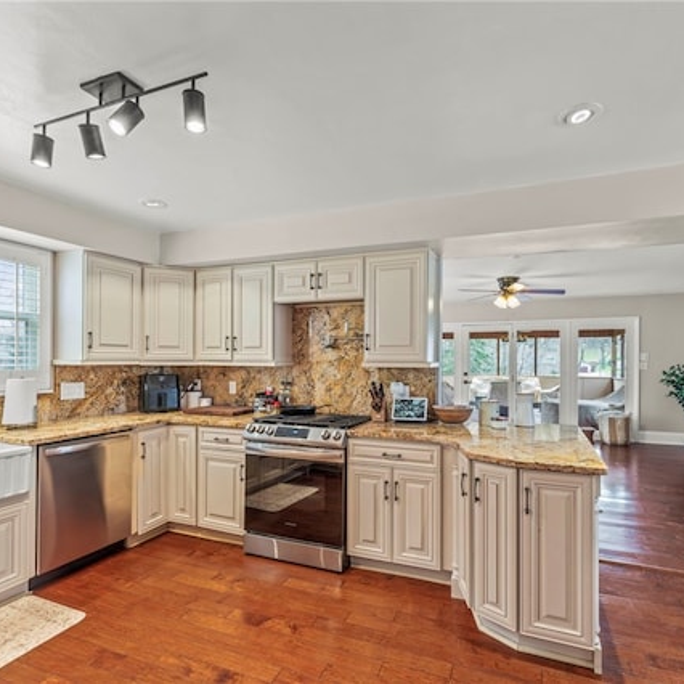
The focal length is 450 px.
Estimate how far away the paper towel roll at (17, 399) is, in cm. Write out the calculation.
Edge pixels: (19, 377), (19, 427)
True size ≈ 33.6 cm
Size in pixels = 427 − 377 = 50 px
Depth = focal length × true size ÷ size in pixels = 450 × 33.6 ÷ 50 = 302.4 cm
